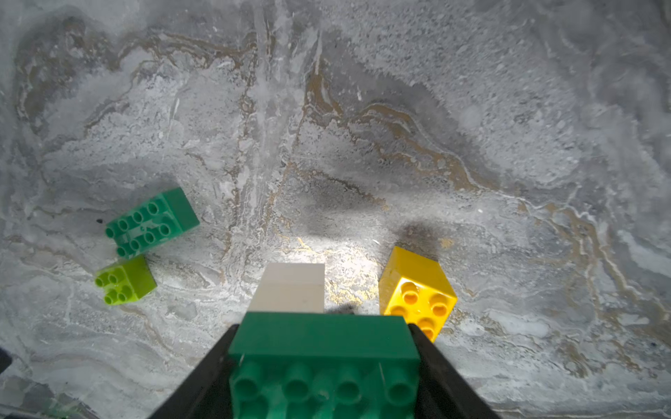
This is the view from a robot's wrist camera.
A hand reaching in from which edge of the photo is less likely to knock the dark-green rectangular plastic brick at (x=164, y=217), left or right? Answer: Right
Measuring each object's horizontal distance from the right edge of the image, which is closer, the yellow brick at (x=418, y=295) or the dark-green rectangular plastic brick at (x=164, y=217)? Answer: The yellow brick
